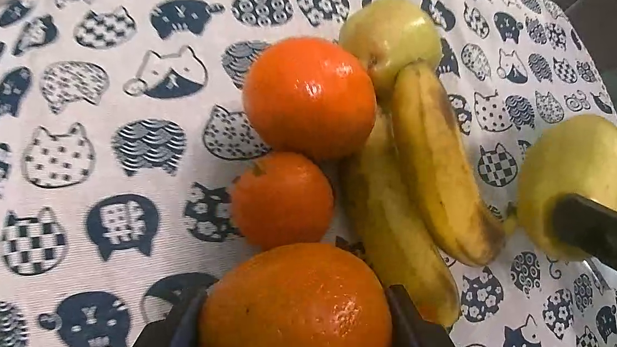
Query: In this image, would the yellow pear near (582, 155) be right or left of the small orange near (308, 95)?
Result: Right.
Query: Is the small orange near (308, 95) broader than 9.7 cm?
Result: Nope.
Query: Compared to the yellow pear, which way vertically is the small orange near (308, 95) in the image, down or up?
Result: Up.
